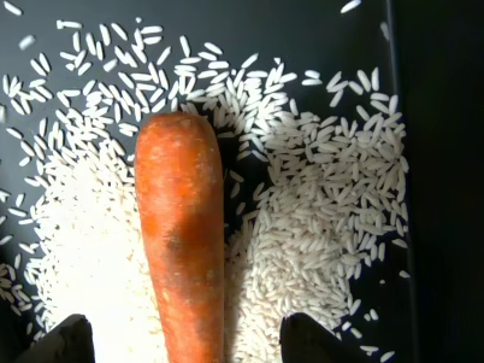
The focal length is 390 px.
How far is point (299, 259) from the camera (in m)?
0.146
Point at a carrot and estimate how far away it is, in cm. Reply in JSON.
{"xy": [178, 181], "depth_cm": 11.8}
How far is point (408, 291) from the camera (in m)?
0.148
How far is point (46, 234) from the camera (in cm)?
15.7
